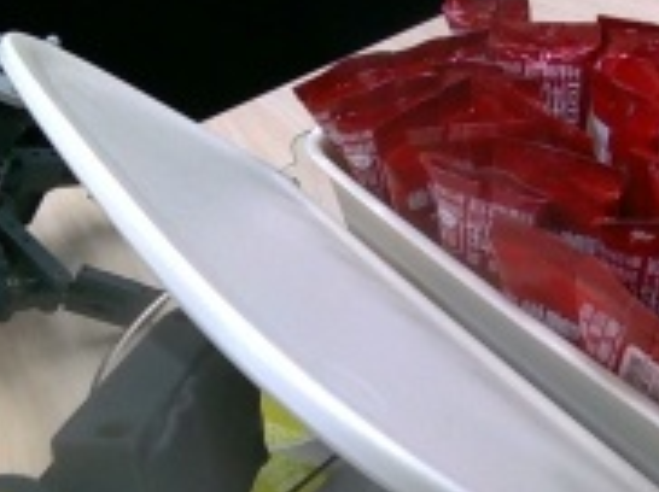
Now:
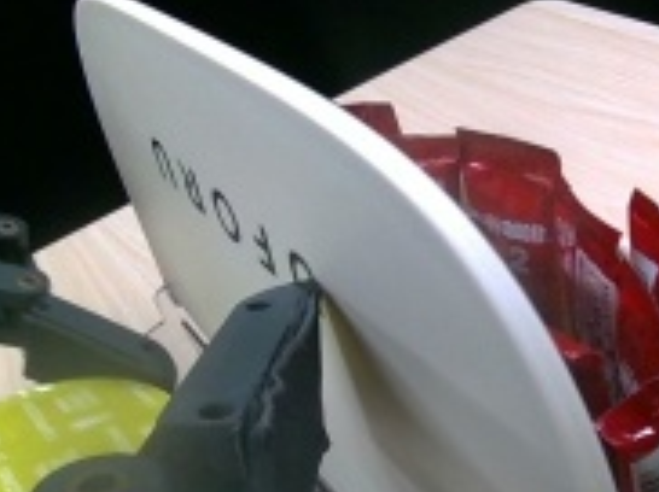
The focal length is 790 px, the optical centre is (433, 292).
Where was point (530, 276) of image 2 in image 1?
out of view
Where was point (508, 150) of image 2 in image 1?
[652, 37]
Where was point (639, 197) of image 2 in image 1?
out of view
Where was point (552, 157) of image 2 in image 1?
out of view
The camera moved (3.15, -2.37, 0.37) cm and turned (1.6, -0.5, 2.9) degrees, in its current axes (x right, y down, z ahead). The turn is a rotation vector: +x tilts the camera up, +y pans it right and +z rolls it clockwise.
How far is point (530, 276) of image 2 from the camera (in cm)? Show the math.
Match in image 1: out of view, so can't triangulate
Depth by eye ~ 18.1 cm
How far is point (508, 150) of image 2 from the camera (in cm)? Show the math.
Match in image 1: (652, 37)
Lens distortion: small
Corrected for the turn = (652, 37) rotated by (-1.6, 0.5, -2.9) degrees = (645, 50)
Parallax in x = 645 - 508 = 137 px
Pixels from centre = 645 - 433 = 212 px
Depth = (focal length * move right - pixels from centre * move ahead) / parallax = (790 * 3.15 - 212 * 0.37) / 137 = (2488.5 - 78.44) / 137 = 2410.06 / 137 = 17.6 cm
